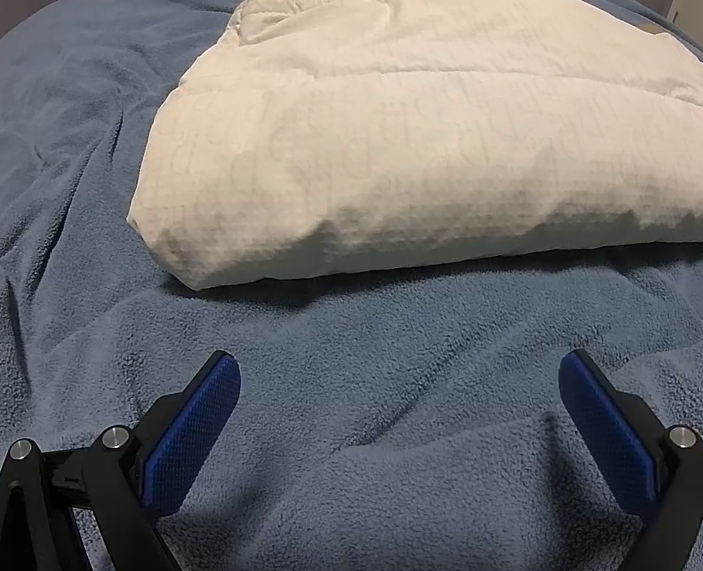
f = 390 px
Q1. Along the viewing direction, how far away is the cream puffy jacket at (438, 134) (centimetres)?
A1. 18.5

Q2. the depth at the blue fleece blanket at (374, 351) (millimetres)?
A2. 186

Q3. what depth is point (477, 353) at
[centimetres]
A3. 18.0

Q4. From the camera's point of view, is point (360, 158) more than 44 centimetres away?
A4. no

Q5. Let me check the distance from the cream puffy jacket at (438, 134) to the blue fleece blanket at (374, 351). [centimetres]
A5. 11.2

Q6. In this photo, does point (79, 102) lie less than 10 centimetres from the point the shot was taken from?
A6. no

